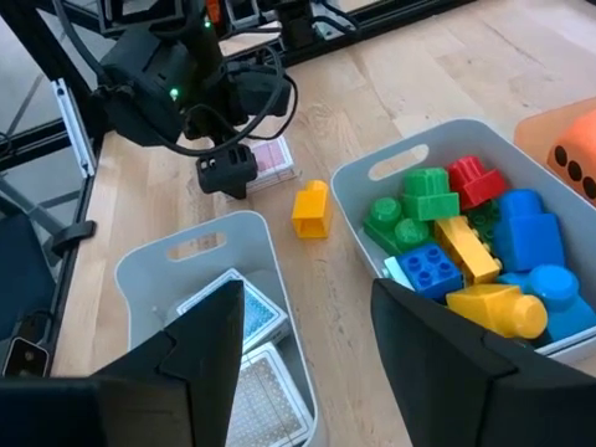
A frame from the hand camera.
closer to camera (point <314, 350> vs point <519, 70>):
Point <314, 350>
depth of point <55, 368>:
38cm
point <462, 73> or point <342, 384> in front:
Point <342, 384>
